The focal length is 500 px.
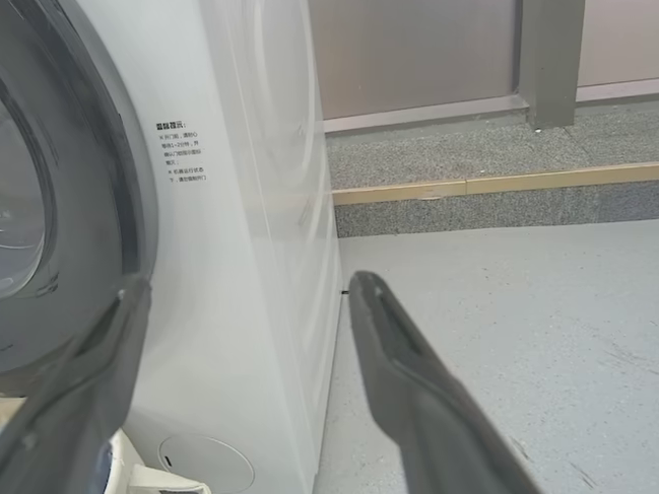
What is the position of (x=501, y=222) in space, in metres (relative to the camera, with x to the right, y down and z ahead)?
(0.349, -0.052, 1.109)

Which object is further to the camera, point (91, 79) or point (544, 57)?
point (544, 57)

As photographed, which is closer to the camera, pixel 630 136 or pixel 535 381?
pixel 535 381

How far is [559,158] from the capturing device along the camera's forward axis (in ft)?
3.562

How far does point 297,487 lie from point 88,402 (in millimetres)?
554

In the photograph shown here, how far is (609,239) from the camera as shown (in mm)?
1050

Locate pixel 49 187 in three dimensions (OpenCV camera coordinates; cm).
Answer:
(-22.3, -4.7, 36.7)

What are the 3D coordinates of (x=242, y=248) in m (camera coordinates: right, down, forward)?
(-0.072, 0.001, 0.403)

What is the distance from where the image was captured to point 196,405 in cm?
51.5

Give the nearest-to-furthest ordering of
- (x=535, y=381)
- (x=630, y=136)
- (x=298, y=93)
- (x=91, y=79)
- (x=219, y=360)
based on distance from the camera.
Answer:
(x=91, y=79) → (x=219, y=360) → (x=298, y=93) → (x=535, y=381) → (x=630, y=136)

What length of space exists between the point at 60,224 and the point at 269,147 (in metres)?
0.197

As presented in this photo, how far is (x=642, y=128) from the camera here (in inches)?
45.71

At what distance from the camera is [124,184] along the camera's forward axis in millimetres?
340

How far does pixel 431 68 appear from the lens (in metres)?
1.259

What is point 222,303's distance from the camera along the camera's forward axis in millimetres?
436

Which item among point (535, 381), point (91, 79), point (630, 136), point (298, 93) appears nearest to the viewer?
point (91, 79)

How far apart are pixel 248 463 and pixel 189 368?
0.472 ft

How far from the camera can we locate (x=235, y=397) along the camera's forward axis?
0.501 metres

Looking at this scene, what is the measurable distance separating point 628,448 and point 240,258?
570 millimetres

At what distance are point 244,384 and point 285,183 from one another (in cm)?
20.7

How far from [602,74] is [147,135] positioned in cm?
121.5

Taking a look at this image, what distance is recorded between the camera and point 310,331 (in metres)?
0.637

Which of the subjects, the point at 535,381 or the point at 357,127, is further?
the point at 357,127
